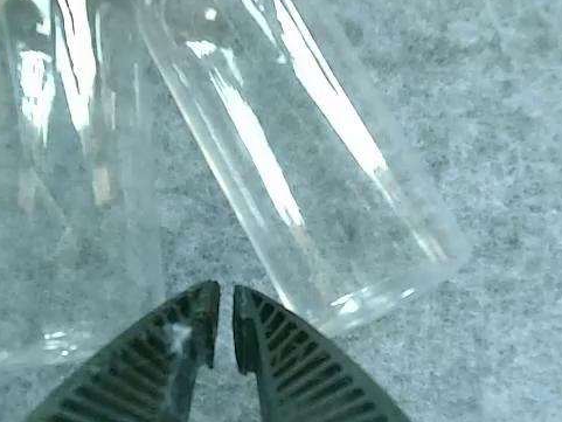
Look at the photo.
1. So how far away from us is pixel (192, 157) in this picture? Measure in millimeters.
141 mm
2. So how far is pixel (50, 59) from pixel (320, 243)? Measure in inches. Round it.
3 in
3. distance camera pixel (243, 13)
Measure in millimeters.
146 mm
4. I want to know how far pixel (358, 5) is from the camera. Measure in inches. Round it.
6 in
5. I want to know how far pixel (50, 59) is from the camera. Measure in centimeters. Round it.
14 cm
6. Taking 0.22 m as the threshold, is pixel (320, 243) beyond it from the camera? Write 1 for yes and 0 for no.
0
